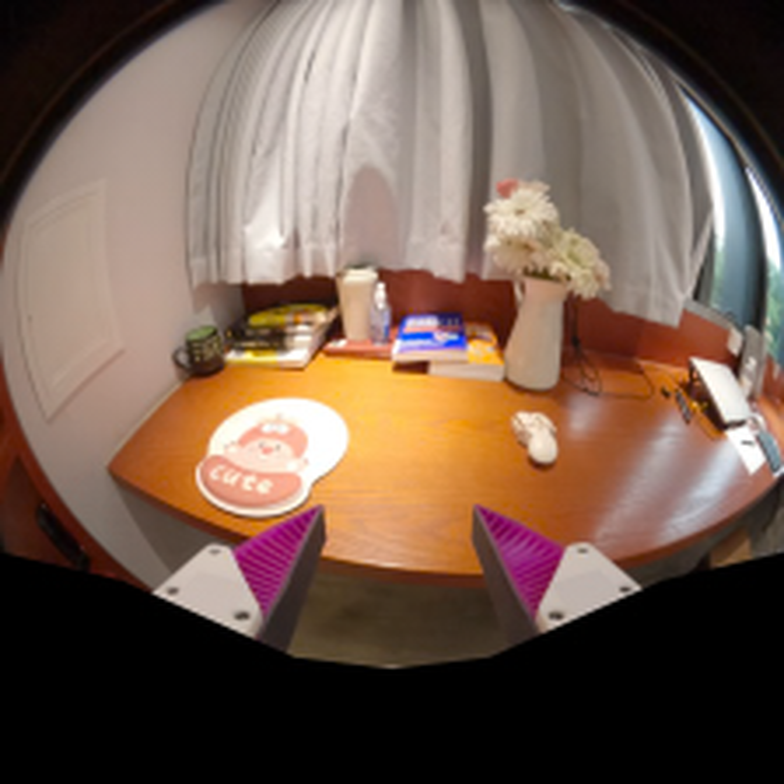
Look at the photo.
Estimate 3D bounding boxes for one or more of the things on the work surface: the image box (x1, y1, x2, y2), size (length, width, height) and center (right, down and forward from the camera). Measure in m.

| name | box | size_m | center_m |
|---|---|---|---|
| cartoon mouse pad | [196, 399, 350, 518] | [0.240, 0.211, 0.020] | [-0.186, 0.079, 0.421] |

